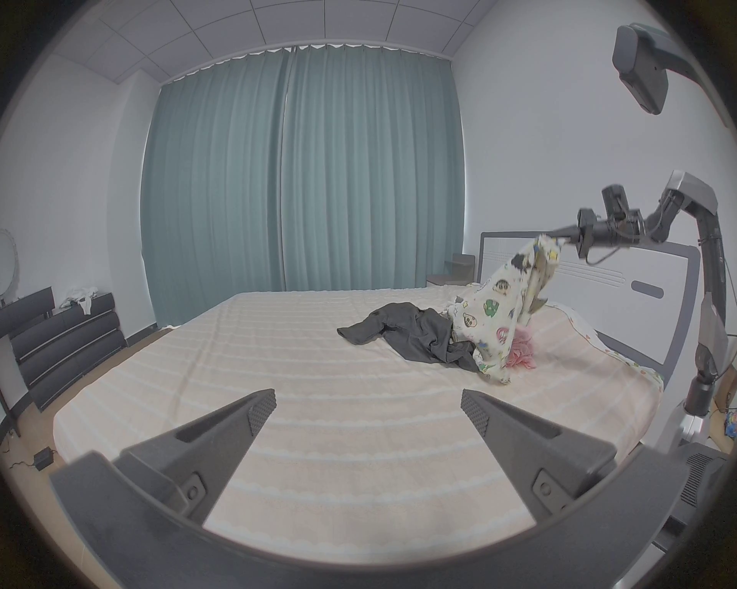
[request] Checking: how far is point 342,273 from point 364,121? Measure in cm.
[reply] Roughly 137.3 cm in a straight line.
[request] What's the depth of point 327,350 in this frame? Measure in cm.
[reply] Somewhere near 64.1 cm.
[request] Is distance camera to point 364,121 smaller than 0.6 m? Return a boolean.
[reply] False
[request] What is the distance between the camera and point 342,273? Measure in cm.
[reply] The depth is 170.3 cm.
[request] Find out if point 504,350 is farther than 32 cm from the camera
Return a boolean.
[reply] True
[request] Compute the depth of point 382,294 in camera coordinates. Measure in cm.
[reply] It's about 133.9 cm away.
